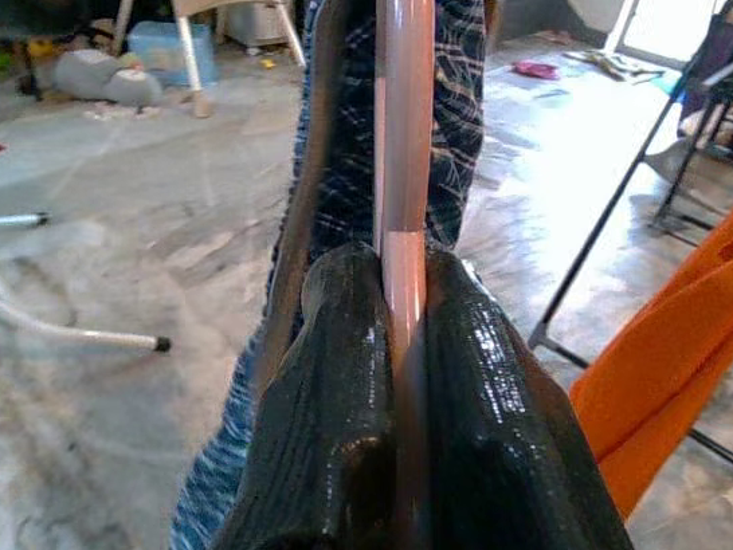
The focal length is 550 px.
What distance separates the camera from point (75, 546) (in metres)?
0.772

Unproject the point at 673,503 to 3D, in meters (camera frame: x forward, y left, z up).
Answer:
(0.926, -0.508, -0.379)

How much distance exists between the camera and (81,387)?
3.165 ft

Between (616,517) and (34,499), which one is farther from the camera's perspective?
(34,499)

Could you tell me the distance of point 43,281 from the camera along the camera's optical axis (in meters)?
1.151

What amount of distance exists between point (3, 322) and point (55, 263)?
184 mm

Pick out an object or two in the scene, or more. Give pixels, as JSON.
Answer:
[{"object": "pink hanger", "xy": [404, 152]}]

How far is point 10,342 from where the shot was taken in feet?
3.352

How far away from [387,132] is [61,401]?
40.93 inches

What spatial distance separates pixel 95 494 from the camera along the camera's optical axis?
82.8cm

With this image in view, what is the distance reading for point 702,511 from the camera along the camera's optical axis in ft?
3.017

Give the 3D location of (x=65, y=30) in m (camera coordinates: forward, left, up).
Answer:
(0.144, 0.081, 0.066)

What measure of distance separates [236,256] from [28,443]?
0.561 m

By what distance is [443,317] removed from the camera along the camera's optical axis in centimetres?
7.2

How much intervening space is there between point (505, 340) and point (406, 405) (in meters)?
0.015

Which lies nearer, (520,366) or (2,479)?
(520,366)

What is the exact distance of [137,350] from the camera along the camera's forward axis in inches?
40.71
